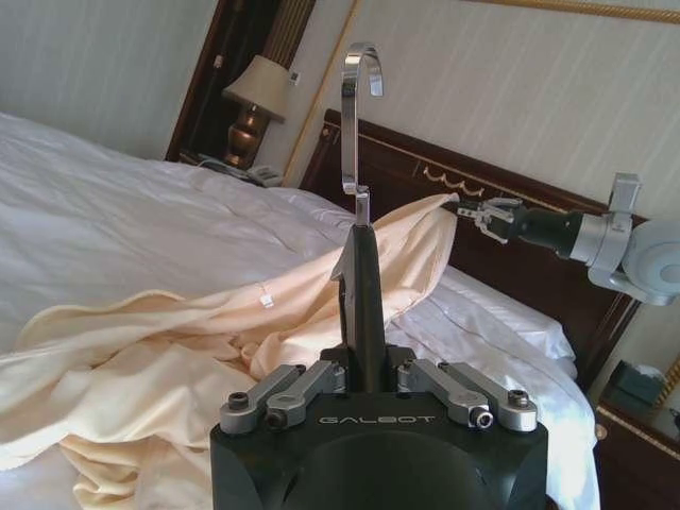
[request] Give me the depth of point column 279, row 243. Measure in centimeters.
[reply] 129.3 cm.
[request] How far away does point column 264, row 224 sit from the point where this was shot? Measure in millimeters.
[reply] 1391 mm.
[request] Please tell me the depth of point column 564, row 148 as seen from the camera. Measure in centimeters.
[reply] 187.7 cm.
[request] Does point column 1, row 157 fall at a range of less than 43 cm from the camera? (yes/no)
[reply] No.
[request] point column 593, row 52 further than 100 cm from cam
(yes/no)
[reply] Yes.
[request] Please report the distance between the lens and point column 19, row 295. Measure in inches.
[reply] 20.1 in.
